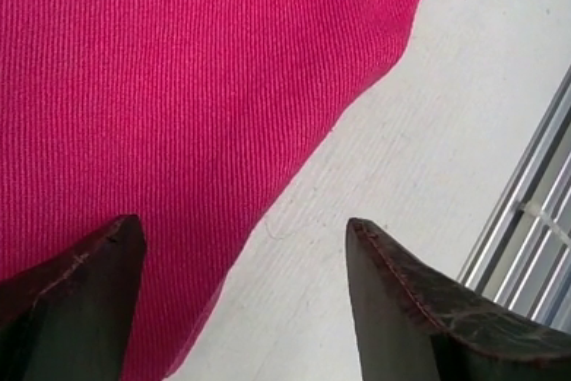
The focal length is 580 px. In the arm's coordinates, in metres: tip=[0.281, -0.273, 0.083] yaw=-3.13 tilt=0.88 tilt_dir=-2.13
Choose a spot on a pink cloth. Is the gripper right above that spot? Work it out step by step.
Pink cloth: at (79, 19)
Going straight down, the gripper lands at: (212, 217)
Error right in the image ≈ -0.032 m
Error up in the image ≈ 0.054 m
Image right, in the arm's axes = (cos(yaw), sin(yaw)) = (cos(-3.13), sin(-3.13)) = (-1.000, -0.012)
Image up, in the arm's axes = (-sin(yaw), cos(yaw)) = (0.012, -1.000)
Move = error right · image right + error up · image up = -0.032 · (-1.000, -0.012) + 0.054 · (0.012, -1.000) = (0.033, -0.054) m
New position = tip + move = (0.281, -0.273) + (0.033, -0.054) = (0.314, -0.327) m
Distance to move = √(0.033² + (-0.054)²) = 0.063 m
Lined up (within 0.02 m)? 0.063 ≥ 0.02, so no
